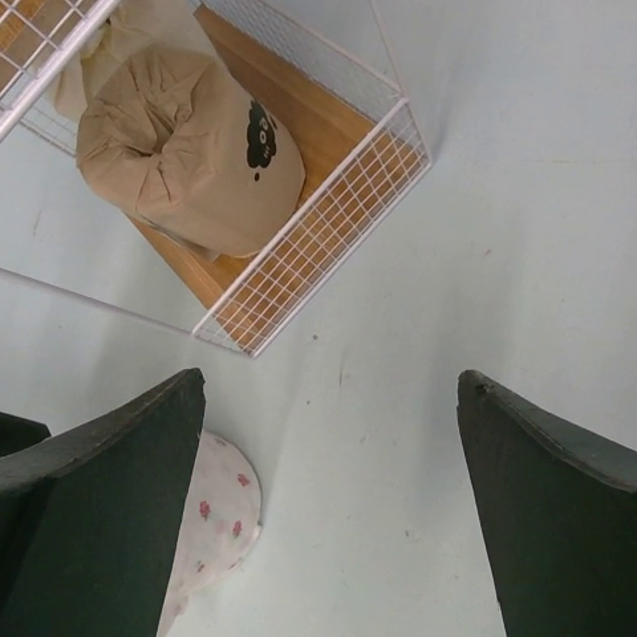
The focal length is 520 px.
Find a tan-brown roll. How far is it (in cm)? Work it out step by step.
Location: (187, 147)
Endpoints: (137, 218), (246, 93)
Apparent size = sqrt((246 - 137)^2 + (218 - 93)^2) = 166 px
True size ≈ 9.5 cm
Depth = focal length * true size / apparent size = 520 * 9.5 / 166 = 29.8 cm
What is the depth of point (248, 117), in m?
0.299
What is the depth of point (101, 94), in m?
0.309
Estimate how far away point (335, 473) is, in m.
0.335
